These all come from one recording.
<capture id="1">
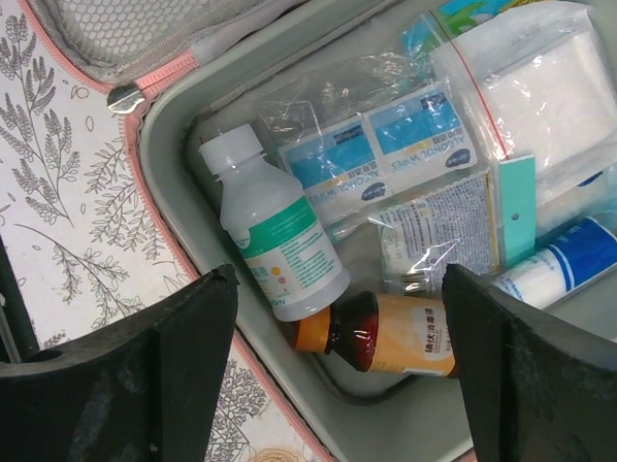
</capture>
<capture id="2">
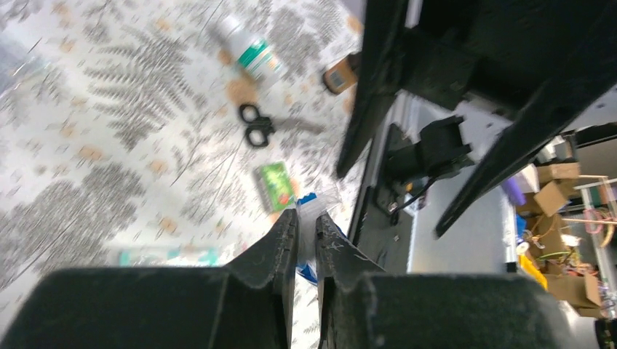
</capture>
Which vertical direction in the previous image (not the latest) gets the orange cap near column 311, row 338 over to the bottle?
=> Up
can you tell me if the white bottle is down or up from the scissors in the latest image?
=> Up
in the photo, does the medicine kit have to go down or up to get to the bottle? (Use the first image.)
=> Down
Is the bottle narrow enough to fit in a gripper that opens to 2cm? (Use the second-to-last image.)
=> No
